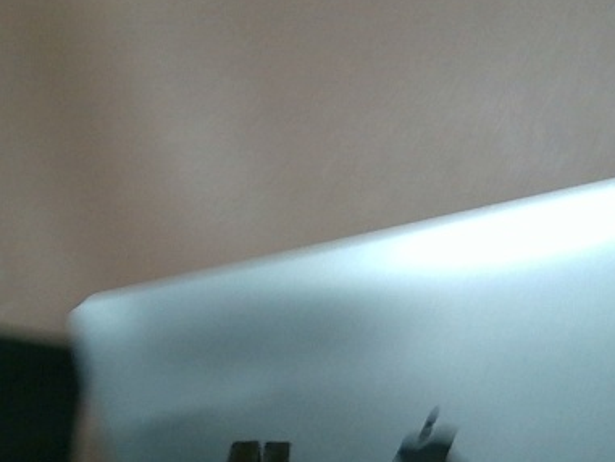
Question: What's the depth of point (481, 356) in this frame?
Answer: 11.4 inches

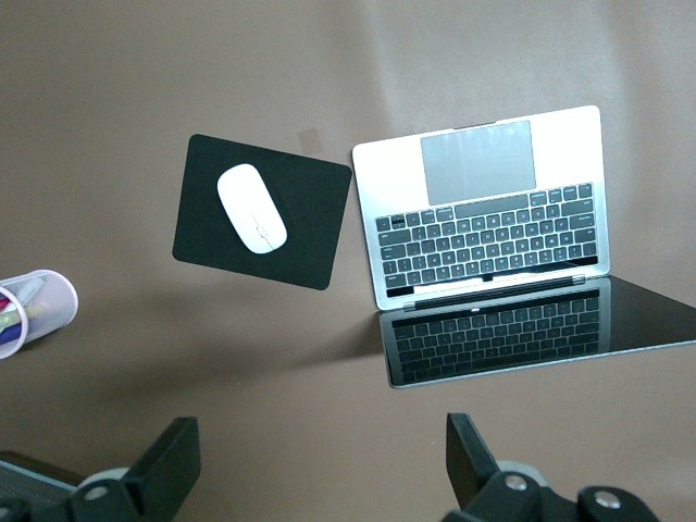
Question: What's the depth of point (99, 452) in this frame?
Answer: 23.3 inches

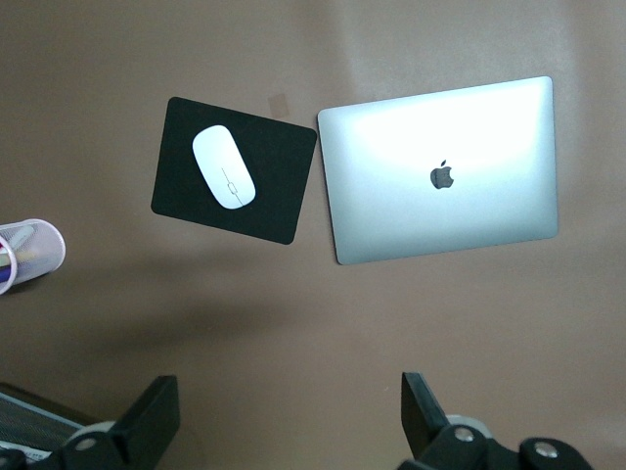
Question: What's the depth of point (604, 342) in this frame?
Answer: 21.1 inches

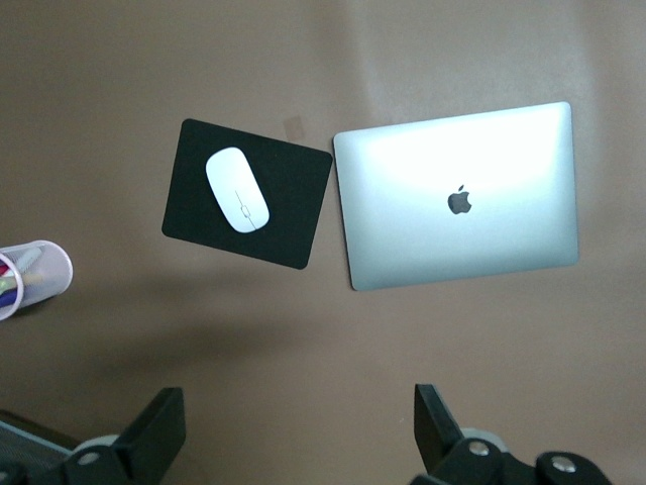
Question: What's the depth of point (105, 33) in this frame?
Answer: 19.8 inches

